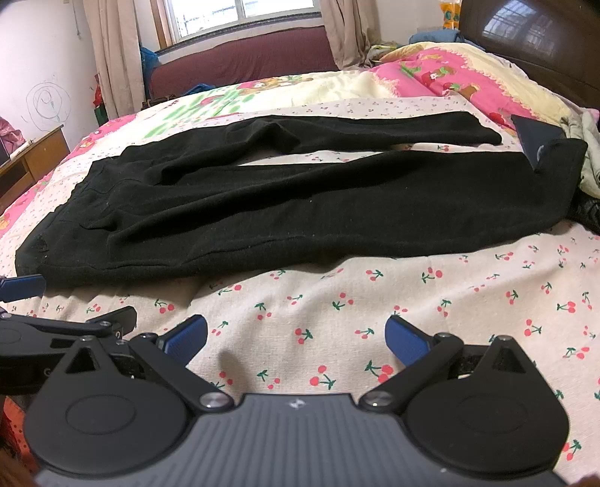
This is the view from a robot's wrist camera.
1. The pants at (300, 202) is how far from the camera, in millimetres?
approximately 282mm
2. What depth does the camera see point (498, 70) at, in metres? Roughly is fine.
approximately 0.54m
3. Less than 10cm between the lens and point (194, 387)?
yes
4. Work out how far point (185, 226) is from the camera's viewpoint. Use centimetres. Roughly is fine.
approximately 27cm
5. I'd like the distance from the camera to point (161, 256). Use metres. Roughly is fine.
approximately 0.25m
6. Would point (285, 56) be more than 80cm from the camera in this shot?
yes
